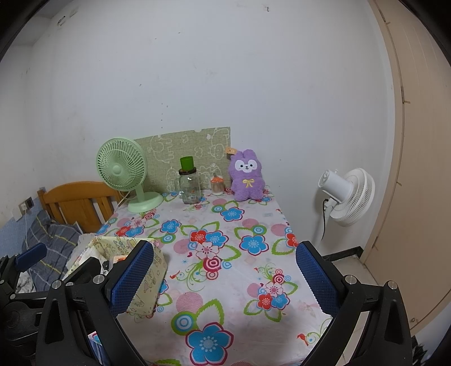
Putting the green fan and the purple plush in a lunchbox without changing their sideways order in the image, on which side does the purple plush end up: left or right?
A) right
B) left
A)
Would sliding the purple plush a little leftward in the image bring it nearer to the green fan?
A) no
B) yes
B)
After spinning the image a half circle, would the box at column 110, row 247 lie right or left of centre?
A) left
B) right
B)
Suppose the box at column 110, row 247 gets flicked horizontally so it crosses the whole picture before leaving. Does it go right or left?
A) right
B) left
A)
